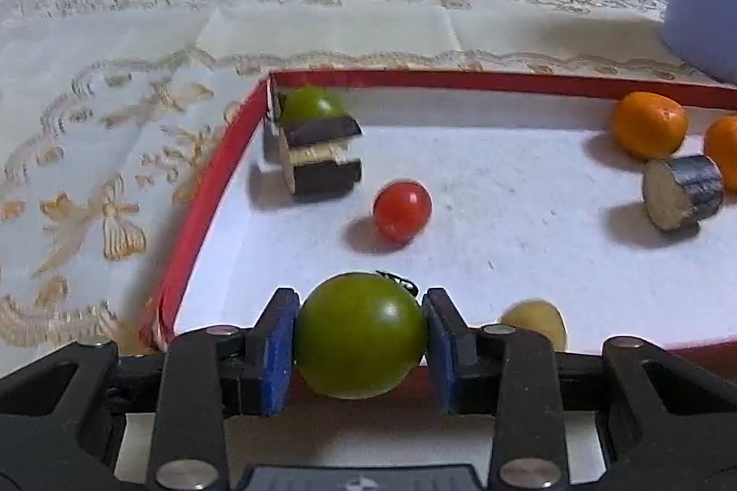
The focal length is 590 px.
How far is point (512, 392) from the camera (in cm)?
8.1
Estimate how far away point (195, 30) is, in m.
0.483
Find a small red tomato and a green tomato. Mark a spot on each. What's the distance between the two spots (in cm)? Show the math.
Small red tomato: at (401, 211), depth ≈ 24.9 cm
Green tomato: at (360, 346), depth ≈ 13.0 cm
Difference across the image ≈ 2.8 cm
Depth difference = 24.9 - 13.0 = 11.9 cm
Straight-line distance = √(difference across the image² + depth difference²) = √(2.8² + 11.9²) = 12.2 cm
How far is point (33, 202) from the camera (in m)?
0.283
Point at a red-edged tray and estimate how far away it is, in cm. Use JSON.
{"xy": [202, 206], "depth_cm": 23.1}
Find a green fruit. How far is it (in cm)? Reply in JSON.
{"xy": [313, 105], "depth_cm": 30.0}
